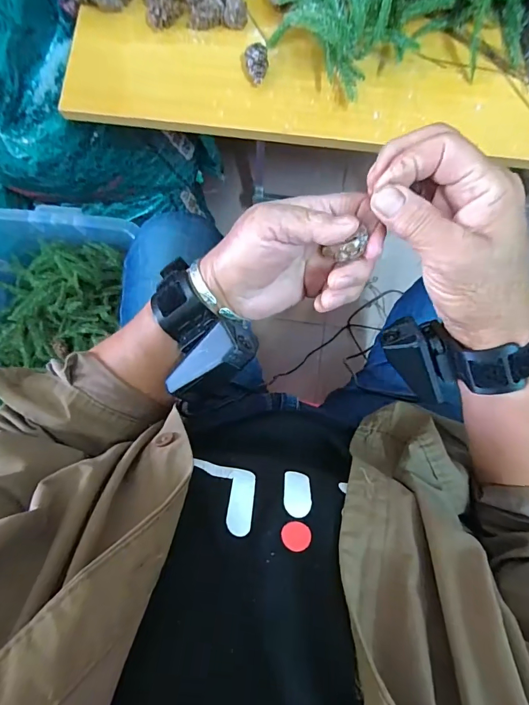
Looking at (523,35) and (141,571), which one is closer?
(141,571)

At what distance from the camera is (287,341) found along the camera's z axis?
940mm

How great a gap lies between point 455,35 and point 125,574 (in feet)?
1.795

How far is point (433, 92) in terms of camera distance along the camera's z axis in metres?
0.403

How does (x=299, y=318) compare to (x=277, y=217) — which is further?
(x=299, y=318)

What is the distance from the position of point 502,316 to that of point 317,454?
0.487 feet

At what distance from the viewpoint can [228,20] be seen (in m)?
0.407

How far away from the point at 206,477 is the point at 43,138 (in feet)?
1.771

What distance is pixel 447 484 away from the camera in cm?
30.4

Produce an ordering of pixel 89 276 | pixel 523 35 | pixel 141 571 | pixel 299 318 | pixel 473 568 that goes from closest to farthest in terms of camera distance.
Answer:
pixel 141 571 → pixel 473 568 → pixel 523 35 → pixel 89 276 → pixel 299 318

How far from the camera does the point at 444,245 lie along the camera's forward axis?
0.215 meters

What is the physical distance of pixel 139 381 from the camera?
0.295m

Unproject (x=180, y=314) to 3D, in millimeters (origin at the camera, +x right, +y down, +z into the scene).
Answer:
(-59, -27, 280)

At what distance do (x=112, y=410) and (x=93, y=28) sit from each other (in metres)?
0.407

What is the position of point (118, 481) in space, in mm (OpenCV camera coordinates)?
(-83, 73, 225)

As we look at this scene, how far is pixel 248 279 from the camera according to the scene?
26.3cm

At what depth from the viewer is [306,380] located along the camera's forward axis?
2.909 feet

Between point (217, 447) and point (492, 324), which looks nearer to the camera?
point (492, 324)

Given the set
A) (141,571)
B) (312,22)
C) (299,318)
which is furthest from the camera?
(299,318)

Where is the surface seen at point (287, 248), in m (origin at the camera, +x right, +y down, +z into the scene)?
(0.015, -0.067, 0.259)

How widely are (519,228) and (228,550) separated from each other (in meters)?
0.225

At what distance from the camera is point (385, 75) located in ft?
1.330

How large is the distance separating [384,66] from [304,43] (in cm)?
8.6
